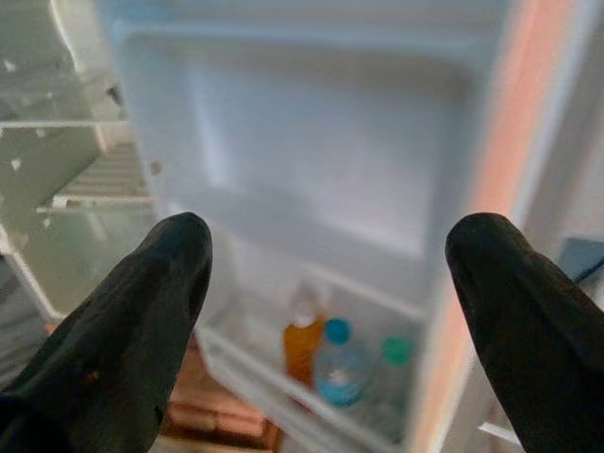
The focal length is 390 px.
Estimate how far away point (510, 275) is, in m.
0.08
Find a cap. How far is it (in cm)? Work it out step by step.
Position in the image: (336, 327)
Edges: (337, 318), (337, 343)
Apparent size = 343 - 318 = 25 px
Real size ≈ 3.0 cm
Distance = focal length · real size / apparent size = 390 · 3.0 / 25 = 46.8 cm
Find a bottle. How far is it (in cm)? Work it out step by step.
Position in the image: (341, 365)
Edges: (315, 354), (369, 372)
Apparent size = √((369 - 315)² + (372 - 354)²) = 57 px
Real size ≈ 6.6 cm
Distance = focal length · real size / apparent size = 390 · 6.6 / 57 = 45.2 cm
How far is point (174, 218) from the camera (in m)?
0.10
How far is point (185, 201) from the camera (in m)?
0.45
